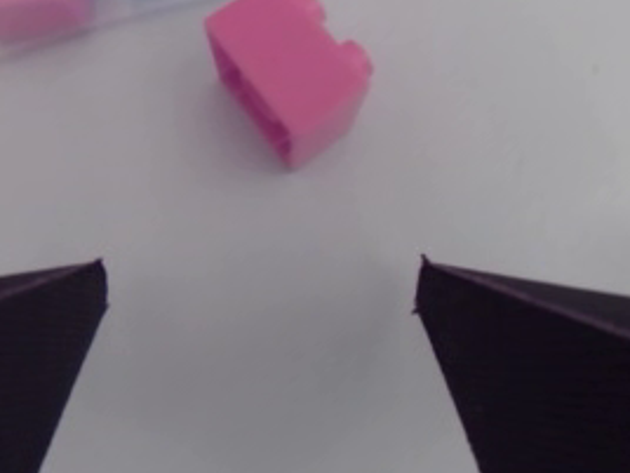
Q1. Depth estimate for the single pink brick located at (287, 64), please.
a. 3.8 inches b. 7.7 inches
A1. a

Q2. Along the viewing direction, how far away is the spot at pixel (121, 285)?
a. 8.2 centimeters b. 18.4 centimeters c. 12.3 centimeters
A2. c

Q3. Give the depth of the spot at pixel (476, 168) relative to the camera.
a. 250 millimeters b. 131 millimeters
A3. b

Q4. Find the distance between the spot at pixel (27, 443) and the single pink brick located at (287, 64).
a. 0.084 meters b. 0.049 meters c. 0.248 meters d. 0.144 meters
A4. a

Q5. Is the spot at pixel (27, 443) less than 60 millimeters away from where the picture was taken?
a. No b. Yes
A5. a

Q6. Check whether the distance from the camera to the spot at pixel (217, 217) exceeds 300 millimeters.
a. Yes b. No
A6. b

